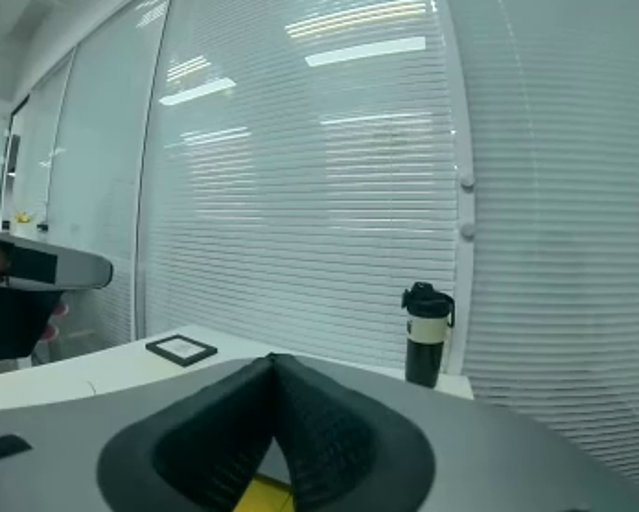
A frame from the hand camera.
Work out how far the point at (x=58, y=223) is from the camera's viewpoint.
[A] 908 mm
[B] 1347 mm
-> B
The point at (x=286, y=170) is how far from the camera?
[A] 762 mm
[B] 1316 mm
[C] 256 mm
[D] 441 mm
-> A
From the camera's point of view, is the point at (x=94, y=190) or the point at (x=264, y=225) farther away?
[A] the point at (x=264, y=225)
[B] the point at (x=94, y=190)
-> B
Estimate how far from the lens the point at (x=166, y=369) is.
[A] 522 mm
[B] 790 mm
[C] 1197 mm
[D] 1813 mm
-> A
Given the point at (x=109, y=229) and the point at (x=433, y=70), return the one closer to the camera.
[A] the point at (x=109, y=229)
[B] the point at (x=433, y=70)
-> B
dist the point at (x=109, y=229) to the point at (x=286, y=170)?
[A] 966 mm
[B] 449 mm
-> A
